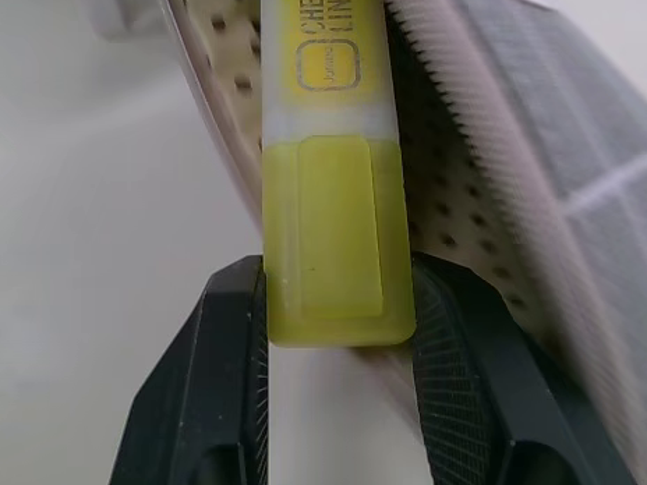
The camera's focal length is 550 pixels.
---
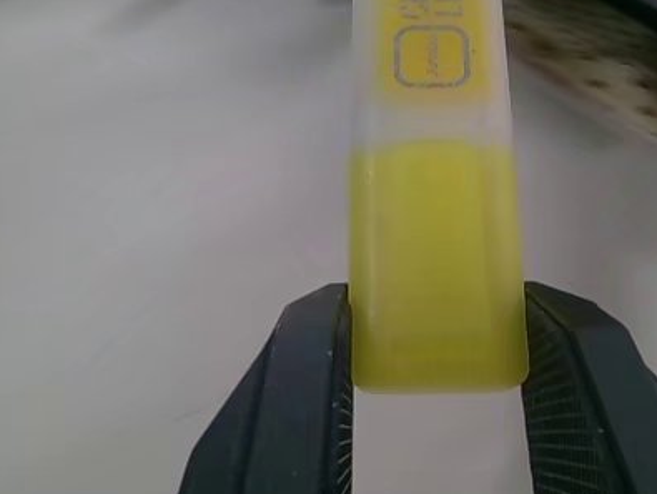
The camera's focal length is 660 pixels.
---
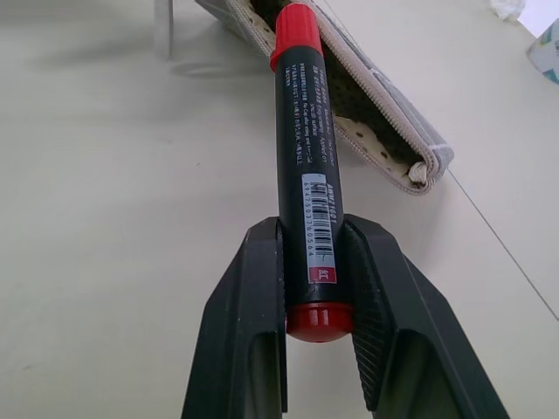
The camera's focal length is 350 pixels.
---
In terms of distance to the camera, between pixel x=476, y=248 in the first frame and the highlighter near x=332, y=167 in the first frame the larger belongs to pixel x=476, y=248 in the first frame.
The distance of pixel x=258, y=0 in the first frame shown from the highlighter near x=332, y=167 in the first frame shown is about 5 cm.
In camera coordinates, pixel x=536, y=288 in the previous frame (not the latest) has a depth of 9 cm.
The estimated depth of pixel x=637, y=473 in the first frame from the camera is 7 cm.
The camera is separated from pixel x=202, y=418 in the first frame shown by 6 cm.
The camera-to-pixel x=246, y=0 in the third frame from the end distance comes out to 11 cm.
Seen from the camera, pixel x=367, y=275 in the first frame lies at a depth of 9 cm.
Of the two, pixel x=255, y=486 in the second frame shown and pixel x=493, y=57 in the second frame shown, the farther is pixel x=493, y=57 in the second frame shown.
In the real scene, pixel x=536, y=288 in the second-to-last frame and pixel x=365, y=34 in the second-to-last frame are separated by 5 cm, point to point.
